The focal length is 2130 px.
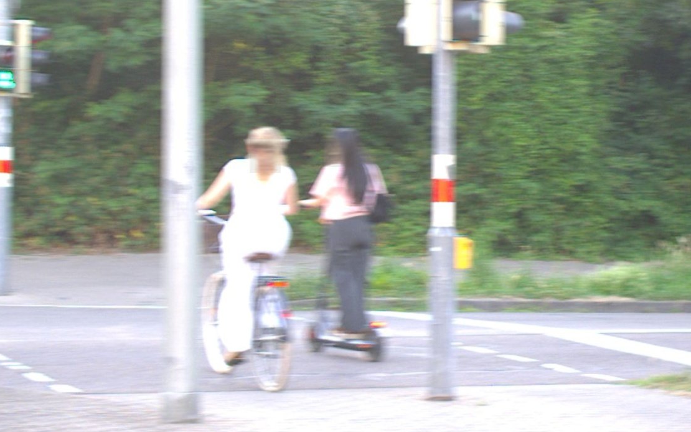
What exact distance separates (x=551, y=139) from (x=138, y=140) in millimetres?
6226

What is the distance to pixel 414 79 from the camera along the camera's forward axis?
33011 mm

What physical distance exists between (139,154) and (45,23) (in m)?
2.54

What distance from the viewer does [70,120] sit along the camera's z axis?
1284 inches

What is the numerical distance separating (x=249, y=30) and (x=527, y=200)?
4719mm

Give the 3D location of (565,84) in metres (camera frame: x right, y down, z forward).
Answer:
(3.21, -1.90, 31.04)

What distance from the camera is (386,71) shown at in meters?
31.4

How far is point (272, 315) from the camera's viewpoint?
14184 mm

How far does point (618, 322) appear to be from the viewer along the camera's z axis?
21.5m

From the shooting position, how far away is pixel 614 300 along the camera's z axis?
23945mm

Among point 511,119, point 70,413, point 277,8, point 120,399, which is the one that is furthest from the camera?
point 511,119

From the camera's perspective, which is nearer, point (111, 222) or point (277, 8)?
point (277, 8)

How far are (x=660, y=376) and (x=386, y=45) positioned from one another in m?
16.5

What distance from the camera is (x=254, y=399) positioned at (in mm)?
13619

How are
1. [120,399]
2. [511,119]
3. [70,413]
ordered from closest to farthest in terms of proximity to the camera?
[70,413], [120,399], [511,119]

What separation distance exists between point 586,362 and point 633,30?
53.0ft

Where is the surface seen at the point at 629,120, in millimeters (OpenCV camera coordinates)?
(4819, -1605, 36102)

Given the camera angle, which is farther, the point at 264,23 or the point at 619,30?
the point at 619,30

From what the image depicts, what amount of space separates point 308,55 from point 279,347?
58.4 ft

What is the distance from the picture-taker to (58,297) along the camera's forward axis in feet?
80.5

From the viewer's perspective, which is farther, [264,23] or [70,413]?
[264,23]

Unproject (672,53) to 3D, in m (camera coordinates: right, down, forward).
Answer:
(5.96, -2.94, 38.84)

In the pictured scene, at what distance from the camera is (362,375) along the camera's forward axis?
50.6 ft
